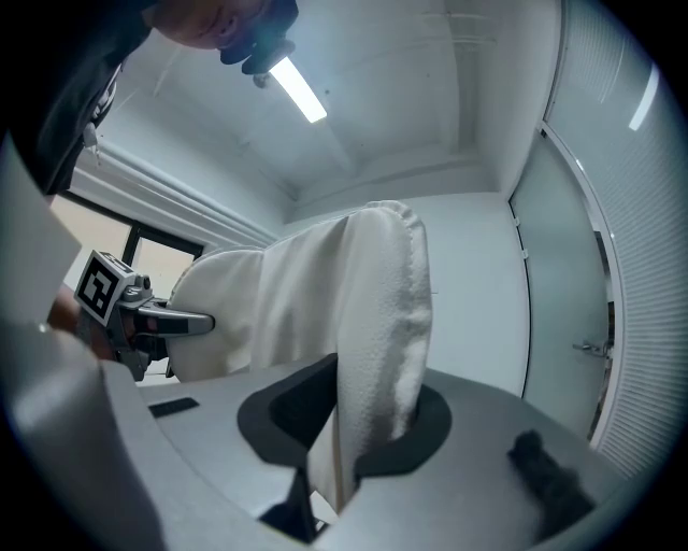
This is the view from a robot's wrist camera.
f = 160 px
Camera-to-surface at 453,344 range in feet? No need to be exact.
4 ft
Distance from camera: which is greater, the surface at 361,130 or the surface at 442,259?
The surface at 361,130
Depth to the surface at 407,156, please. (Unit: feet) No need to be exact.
7 ft
